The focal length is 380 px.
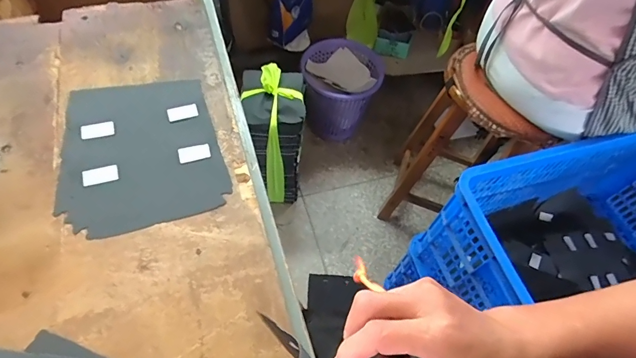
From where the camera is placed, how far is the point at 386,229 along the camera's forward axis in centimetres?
130.9

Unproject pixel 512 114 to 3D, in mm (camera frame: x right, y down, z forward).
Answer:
(405, -135, 791)

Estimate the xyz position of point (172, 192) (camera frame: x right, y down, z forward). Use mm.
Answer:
(-166, 16, 435)

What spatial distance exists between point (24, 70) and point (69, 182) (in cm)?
21.8

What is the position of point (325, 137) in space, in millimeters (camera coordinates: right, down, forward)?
(29, -167, 1510)

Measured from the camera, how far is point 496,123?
77.8 cm

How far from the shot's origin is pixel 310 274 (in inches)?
46.92

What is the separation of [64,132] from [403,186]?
889 millimetres

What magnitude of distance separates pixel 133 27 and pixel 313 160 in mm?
895

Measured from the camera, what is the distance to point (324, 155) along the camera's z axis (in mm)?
1451

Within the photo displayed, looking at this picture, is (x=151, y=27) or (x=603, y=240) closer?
(x=151, y=27)

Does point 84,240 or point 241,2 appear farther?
point 241,2

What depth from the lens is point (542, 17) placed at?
0.672 metres

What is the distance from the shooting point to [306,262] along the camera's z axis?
1.206 m

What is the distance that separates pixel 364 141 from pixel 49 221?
1.206 meters

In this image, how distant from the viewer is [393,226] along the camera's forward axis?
1313mm

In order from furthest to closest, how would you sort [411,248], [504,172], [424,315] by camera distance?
1. [411,248]
2. [504,172]
3. [424,315]

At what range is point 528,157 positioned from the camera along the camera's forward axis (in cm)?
69.6

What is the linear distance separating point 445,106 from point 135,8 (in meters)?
0.852

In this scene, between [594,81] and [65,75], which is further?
[594,81]

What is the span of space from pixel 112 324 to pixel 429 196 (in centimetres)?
122.1

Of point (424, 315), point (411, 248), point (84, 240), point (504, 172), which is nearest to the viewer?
point (424, 315)

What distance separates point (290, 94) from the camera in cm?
103.0
